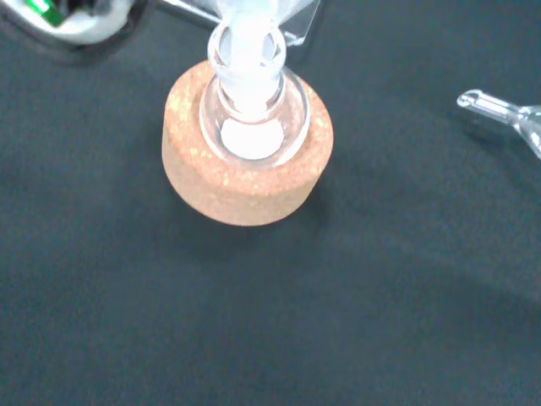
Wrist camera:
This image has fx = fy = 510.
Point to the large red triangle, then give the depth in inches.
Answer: not in frame
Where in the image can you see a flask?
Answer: [249, 101]
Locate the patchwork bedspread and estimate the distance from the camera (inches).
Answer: not in the image
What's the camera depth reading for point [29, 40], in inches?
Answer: 10.3
